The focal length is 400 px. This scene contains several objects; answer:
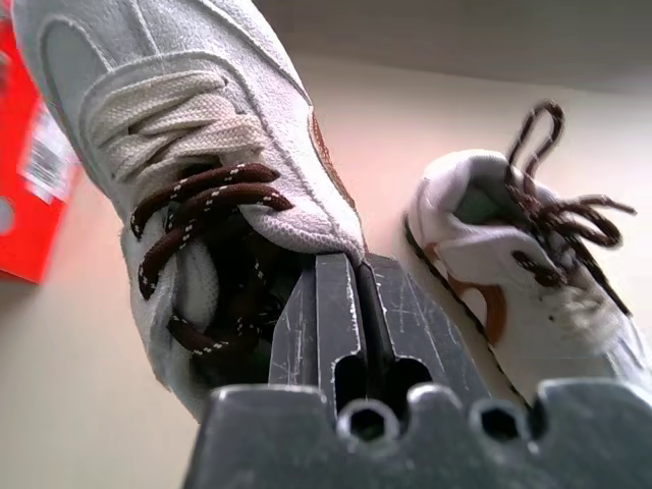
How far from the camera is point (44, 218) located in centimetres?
25.9

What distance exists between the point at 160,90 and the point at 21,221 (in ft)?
0.670

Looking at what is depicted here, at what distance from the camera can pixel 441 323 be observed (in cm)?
7.2

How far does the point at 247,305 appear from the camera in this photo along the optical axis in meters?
0.095

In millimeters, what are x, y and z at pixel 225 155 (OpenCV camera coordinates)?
(-24, -22, 100)

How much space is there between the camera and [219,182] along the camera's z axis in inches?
3.69

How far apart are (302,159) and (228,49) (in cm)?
3.7

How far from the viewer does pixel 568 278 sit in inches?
5.68

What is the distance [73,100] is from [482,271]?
15.9 centimetres

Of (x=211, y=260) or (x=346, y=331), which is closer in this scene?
(x=346, y=331)

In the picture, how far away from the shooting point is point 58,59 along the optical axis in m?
0.105

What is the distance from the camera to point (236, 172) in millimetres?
94

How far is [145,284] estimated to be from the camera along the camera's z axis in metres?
0.095

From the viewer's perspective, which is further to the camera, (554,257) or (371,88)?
(371,88)

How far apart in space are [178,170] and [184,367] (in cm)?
4.9

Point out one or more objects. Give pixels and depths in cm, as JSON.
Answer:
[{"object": "held shoe", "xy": [195, 133], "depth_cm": 10.1}]

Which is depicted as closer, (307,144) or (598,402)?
(598,402)

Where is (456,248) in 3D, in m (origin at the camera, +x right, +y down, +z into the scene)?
(0.063, 0.002, 0.186)
